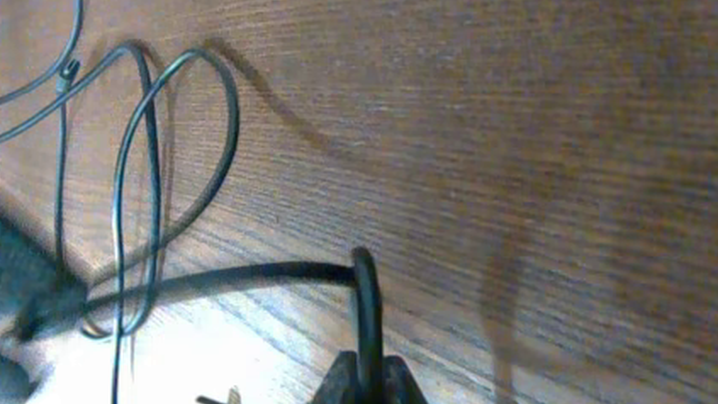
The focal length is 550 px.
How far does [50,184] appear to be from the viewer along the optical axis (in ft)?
1.263

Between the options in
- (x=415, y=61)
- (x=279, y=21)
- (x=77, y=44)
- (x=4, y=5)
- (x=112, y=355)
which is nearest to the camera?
(x=415, y=61)

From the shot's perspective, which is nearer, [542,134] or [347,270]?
[542,134]

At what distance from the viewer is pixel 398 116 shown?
13.6 cm

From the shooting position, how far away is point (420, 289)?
0.436ft

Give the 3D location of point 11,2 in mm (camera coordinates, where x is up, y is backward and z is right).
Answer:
(168, -464, -293)

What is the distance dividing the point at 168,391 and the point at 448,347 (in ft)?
0.542

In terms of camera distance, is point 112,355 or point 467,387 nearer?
point 467,387

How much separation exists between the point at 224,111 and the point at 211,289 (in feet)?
0.222

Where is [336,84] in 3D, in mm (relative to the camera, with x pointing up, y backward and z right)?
(33, -153, -6)

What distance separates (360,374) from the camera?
0.279 ft

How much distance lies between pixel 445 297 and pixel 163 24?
0.180 metres

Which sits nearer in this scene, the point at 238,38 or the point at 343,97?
the point at 343,97

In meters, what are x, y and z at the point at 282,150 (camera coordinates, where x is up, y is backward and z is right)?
(0.016, -0.173, -0.024)

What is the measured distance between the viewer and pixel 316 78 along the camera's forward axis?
0.522 ft

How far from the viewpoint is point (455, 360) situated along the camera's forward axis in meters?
0.126

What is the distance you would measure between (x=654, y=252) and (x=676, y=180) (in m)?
0.013

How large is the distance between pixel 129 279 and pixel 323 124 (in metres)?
0.165

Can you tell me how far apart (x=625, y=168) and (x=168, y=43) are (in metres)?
0.197

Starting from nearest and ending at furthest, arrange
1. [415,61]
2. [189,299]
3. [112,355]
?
[415,61] < [189,299] < [112,355]

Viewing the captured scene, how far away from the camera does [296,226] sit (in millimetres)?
169

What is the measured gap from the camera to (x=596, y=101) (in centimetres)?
9.8

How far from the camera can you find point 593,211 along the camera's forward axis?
3.94 inches
